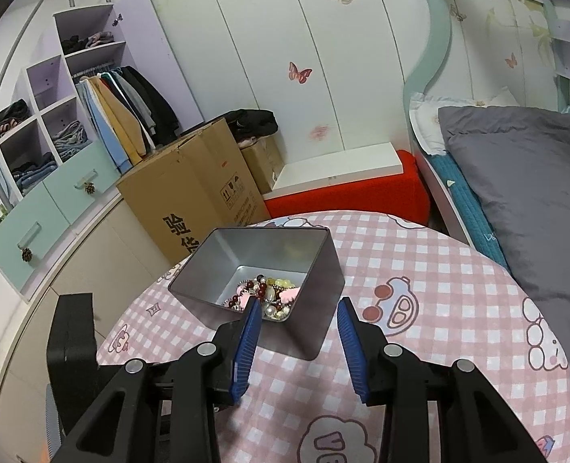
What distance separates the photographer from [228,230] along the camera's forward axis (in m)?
0.265

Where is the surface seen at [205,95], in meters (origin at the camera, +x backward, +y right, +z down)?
(-1.223, -0.460, -0.780)

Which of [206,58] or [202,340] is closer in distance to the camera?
[202,340]

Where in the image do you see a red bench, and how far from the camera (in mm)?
[351,196], 1076 mm

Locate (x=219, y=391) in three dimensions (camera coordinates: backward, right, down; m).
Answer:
(-0.062, -0.021, 0.048)

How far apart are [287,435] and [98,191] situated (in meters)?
1.154

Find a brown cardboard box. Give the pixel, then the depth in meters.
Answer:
[193,205], 0.833 meters

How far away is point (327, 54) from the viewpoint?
97.9cm

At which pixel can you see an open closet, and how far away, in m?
(113,104), 0.860 m

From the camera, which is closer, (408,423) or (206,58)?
(408,423)

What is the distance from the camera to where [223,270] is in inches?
11.37

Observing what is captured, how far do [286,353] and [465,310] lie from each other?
158 millimetres

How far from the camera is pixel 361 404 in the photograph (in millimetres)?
141

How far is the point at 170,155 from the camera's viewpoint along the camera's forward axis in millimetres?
706

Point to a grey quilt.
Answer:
(540, 188)

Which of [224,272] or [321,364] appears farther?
[224,272]

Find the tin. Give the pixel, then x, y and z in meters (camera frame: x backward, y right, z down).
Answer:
(319, 301), at (-0.186, 0.026, 0.054)

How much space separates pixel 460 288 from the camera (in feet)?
0.585

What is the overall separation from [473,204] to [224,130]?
0.927m

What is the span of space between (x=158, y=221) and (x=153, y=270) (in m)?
0.259

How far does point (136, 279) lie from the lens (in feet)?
3.062

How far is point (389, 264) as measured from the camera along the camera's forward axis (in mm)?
232
